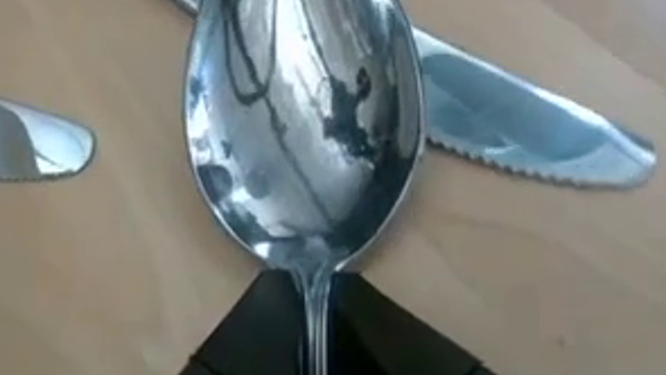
What's the z-distance of the spoon near [299, 84] from the camera?
(A) 2.6 inches
(B) 12.5 inches
(C) 4.3 inches
(D) 7.4 inches

(C) 4.3 inches

dist the spoon near [299, 84] to point [635, 281]?
(A) 2.3 inches
(B) 4.0 inches

(A) 2.3 inches

Point [195, 100] is how far from the camera?
(A) 4.5 inches
(B) 2.4 inches

(A) 4.5 inches

How much is the distance from point [195, 100] to point [493, 41]?
(A) 4.6 inches
(B) 2.2 inches

(B) 2.2 inches

Tell me the distance between point [233, 154] and point [565, 132].
(A) 2.2 inches
(B) 1.5 inches

(A) 2.2 inches

How far away from the viewer does point [233, 154] sit?
(A) 1.5 inches
(B) 4.3 inches
(C) 2.6 inches
(D) 0.9 inches

(B) 4.3 inches

What is the distance between the camera and point [10, 330]?
(A) 4.5 inches
(B) 1.9 inches
(C) 1.2 inches
(D) 2.9 inches

(A) 4.5 inches

